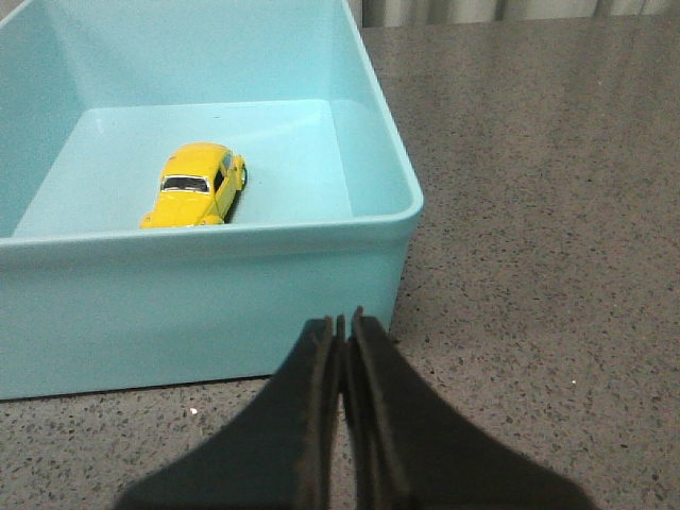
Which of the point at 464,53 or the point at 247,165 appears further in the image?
the point at 464,53

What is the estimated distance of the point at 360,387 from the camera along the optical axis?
98 millimetres

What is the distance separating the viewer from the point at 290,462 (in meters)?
0.063

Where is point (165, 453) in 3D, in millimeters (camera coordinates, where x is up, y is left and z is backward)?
(-95, 76, -226)

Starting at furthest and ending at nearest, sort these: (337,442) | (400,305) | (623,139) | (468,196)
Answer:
(623,139), (468,196), (400,305), (337,442)

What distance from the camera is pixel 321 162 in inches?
15.81

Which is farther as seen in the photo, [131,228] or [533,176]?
[533,176]

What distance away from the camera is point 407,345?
272mm

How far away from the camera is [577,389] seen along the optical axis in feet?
0.826

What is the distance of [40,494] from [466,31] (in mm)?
613

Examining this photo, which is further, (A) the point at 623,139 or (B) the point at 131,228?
(A) the point at 623,139

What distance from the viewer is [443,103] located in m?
0.485

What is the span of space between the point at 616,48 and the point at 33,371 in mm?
637

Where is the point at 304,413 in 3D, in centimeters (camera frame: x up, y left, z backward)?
(-2.7, 0.5, -7.7)

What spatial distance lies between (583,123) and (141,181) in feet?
1.207

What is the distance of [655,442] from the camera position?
0.758ft

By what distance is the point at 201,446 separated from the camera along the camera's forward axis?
0.068 m

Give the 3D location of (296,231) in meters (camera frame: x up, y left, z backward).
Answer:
(0.000, 0.016, -0.187)

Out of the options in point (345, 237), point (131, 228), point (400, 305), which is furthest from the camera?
point (131, 228)

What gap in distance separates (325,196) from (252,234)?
0.606 feet

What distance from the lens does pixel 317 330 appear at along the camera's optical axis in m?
0.113

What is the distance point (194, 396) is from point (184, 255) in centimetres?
9.1

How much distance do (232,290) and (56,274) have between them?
2.46 inches
